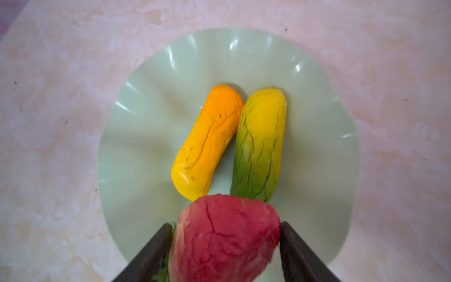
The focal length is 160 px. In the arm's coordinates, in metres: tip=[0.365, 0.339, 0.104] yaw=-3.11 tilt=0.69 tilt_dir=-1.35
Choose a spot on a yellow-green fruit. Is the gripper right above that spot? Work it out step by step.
Yellow-green fruit: pixel (260, 129)
Spot straight below the gripper: (222, 231)
Gap right in the image ≈ 0.029 m
Gap up in the image ≈ 0.067 m
Image right, in the arm's axes = (cos(yaw), sin(yaw)) = (cos(-3.11), sin(-3.11)) = (-1.000, -0.032)
Image up, in the arm's axes = (-sin(yaw), cos(yaw)) = (0.032, -1.000)
Move = gap right × image right + gap up × image up = 0.029 × (-1.000, -0.032) + 0.067 × (0.032, -1.000) = (-0.027, -0.068) m
Target = tip + move = (0.365, 0.339) + (-0.027, -0.068) = (0.338, 0.271) m
Length of the move = √((-0.027)² + (-0.068)²) = 0.073 m
Lined up (within 0.02 m)? 0.073 ≥ 0.02, so no
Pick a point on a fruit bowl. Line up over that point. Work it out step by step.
Fruit bowl: pixel (248, 60)
Spot straight below the gripper: (222, 231)
Gap right in the image ≈ 0.020 m
Gap up in the image ≈ 0.139 m
Image right, in the arm's axes = (cos(yaw), sin(yaw)) = (cos(-3.11), sin(-3.11)) = (-1.000, -0.032)
Image up, in the arm's axes = (-sin(yaw), cos(yaw)) = (0.032, -1.000)
Move = gap right × image right + gap up × image up = 0.020 × (-1.000, -0.032) + 0.139 × (0.032, -1.000) = (-0.016, -0.140) m
Target = tip + move = (0.365, 0.339) + (-0.016, -0.140) = (0.349, 0.199) m
Length of the move = √((-0.016)² + (-0.140)²) = 0.141 m
Lined up to begin with (within 0.02 m)? 0.141 ≥ 0.02, so no
